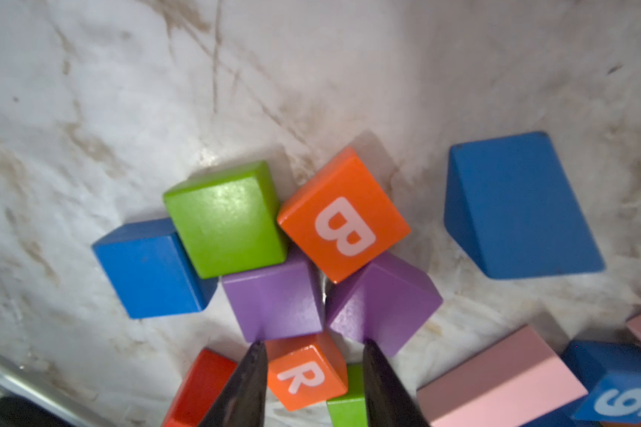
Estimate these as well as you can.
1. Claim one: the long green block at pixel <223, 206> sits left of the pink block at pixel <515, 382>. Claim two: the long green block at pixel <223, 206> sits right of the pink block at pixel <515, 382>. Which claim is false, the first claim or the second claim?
the second claim
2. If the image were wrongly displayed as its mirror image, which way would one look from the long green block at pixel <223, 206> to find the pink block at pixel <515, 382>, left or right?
left
